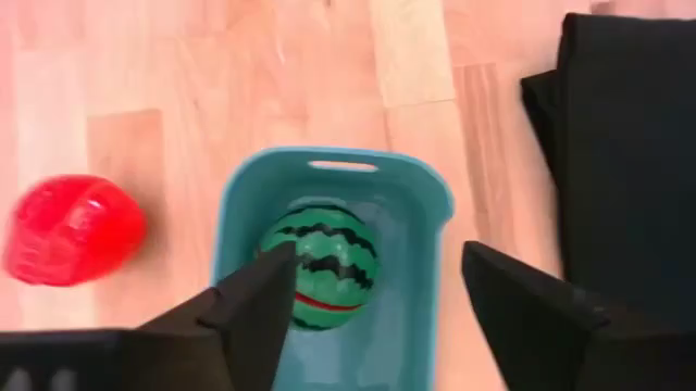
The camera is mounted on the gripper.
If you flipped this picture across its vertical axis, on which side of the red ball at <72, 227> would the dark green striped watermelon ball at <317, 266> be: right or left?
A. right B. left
B
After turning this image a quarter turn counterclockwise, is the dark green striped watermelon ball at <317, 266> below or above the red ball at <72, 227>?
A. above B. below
A
